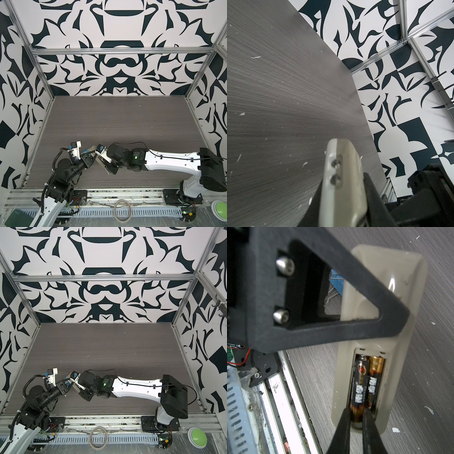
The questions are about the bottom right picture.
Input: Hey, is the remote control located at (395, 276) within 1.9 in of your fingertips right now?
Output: No.
